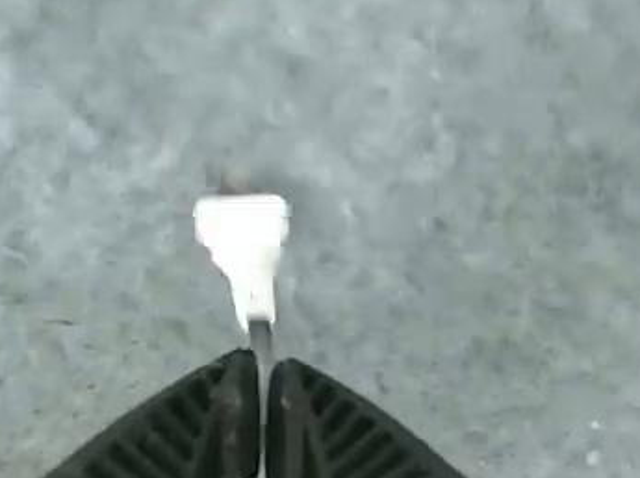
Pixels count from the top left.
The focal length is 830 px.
> ok so the spot at (486, 434) and the spot at (173, 191), which one is further away from the camera in this shot
The spot at (486, 434), by depth.
> What's the depth of the spot at (627, 191) in this frame?
Its depth is about 26.8 centimetres.
> Measure the spot at (486, 434) to the spot at (588, 252), straight line.
I'd say 6.8 centimetres.
